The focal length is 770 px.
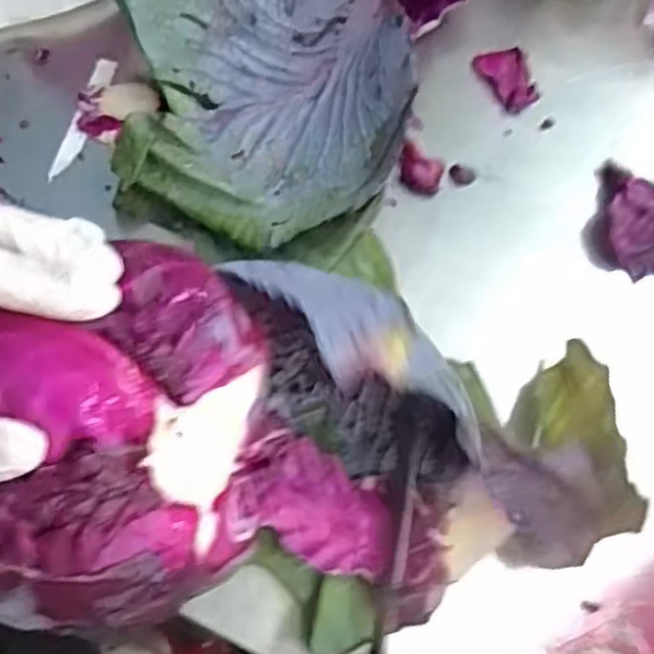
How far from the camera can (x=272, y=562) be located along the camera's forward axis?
13.80 inches

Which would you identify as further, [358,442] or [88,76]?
[88,76]

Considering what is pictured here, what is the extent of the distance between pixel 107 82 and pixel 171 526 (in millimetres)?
302

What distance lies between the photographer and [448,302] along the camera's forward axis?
42.6 cm

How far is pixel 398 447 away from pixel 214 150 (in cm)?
19.0

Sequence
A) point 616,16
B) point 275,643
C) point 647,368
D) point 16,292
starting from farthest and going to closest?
point 616,16, point 647,368, point 275,643, point 16,292

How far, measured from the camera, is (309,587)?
35.0 cm

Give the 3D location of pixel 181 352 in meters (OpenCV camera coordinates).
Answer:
(-0.048, 0.008, 0.248)

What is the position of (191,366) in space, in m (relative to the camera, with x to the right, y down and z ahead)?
(-0.045, 0.013, 0.249)

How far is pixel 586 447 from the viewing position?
0.367 m

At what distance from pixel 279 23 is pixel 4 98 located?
0.169m

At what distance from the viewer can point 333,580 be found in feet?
1.138

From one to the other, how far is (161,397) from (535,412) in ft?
0.680

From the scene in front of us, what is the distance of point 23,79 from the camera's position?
44.5cm

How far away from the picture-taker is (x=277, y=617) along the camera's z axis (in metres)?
0.361

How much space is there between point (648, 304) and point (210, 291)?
27.3 centimetres

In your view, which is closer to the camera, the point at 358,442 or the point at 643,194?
the point at 358,442

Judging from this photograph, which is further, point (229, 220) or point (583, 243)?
point (583, 243)

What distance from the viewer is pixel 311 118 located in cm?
44.8

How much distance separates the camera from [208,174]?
16.17 inches

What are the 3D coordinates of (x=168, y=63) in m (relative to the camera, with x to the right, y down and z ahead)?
(-0.088, -0.145, 0.413)

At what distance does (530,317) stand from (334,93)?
167 millimetres

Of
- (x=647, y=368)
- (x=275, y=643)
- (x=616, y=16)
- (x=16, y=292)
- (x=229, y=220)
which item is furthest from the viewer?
(x=616, y=16)
